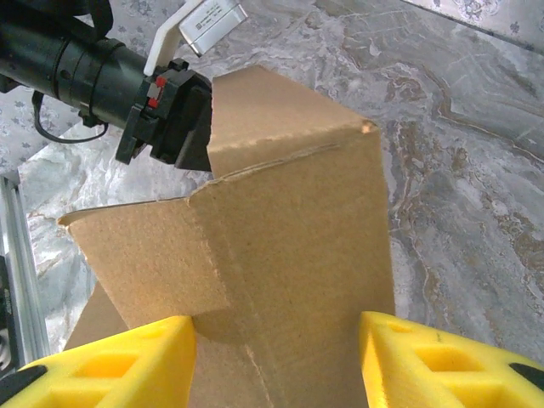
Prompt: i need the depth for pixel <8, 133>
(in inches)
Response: 24.5in

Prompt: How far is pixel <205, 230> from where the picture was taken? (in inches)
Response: 2.9in

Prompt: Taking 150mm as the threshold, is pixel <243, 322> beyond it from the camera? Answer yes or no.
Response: no

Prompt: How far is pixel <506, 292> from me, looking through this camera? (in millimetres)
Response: 292mm

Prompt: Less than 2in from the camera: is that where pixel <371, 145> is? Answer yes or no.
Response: no

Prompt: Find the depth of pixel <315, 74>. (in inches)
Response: 19.8in

